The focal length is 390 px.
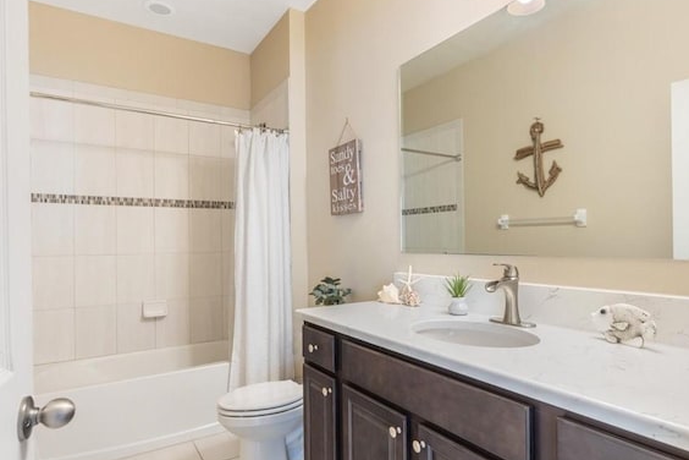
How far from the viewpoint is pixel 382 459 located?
1085 millimetres

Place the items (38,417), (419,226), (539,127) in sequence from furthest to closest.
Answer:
(419,226)
(539,127)
(38,417)

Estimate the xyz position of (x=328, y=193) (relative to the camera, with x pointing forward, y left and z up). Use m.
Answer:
(2.43, 0.10, 0.22)

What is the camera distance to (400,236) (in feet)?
6.09

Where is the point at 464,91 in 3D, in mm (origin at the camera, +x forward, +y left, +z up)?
(1590, -491, 562)

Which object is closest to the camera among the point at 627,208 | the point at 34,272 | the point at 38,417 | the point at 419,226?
the point at 38,417

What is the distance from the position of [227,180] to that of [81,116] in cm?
107

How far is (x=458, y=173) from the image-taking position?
1609mm

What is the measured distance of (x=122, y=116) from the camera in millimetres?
2920

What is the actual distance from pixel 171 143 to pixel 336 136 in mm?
1519

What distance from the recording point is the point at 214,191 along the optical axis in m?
3.25

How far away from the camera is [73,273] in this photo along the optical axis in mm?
2718

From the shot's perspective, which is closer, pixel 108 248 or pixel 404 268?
pixel 404 268

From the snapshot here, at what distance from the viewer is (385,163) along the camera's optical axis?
194 cm

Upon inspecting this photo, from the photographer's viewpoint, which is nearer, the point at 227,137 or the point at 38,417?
the point at 38,417

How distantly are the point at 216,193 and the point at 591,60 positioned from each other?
108 inches

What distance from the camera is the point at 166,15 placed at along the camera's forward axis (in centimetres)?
282

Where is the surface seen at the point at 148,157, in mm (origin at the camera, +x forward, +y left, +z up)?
(3005, 1490, 549)

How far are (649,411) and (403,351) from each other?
546mm

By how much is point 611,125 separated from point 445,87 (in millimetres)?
705

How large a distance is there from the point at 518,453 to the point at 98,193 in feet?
9.99

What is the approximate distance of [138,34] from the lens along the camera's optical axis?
2.98 metres
